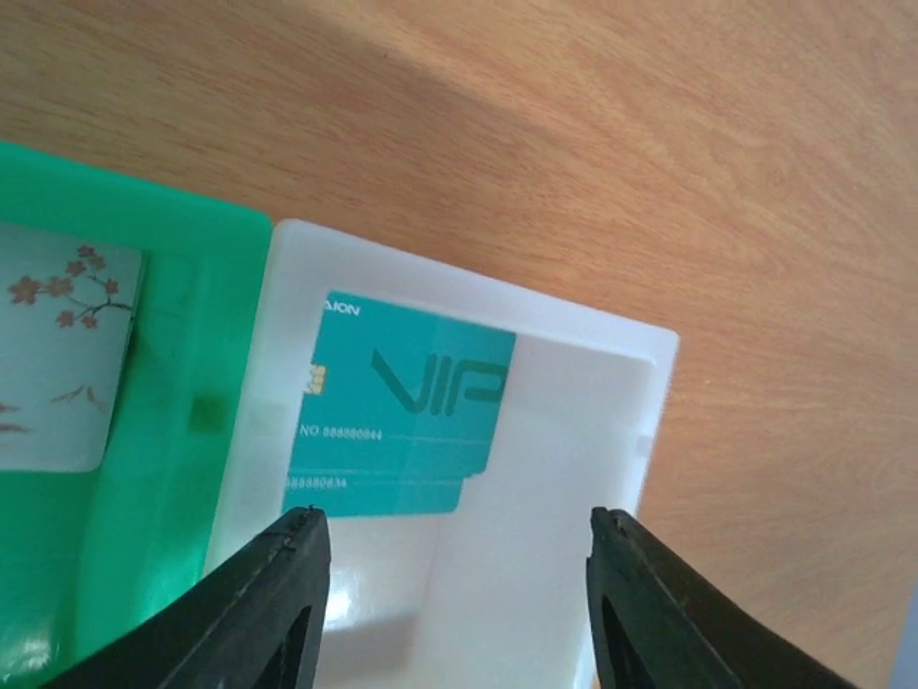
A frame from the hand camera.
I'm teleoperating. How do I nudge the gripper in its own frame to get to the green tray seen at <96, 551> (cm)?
That's 9.5 cm to the left, 4.2 cm down and 3.5 cm forward.
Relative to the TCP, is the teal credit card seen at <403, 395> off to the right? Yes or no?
no
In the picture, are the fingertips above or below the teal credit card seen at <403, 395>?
The fingertips appear below the teal credit card seen at <403, 395> in the picture.
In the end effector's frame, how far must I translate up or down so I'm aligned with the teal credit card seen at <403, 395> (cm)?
The gripper's vertical error to the teal credit card seen at <403, 395>, expressed in its own frame, is 2.3 cm down.
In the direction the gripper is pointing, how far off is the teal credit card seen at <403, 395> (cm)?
8.4 cm or so.
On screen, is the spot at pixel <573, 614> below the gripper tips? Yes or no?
Yes.
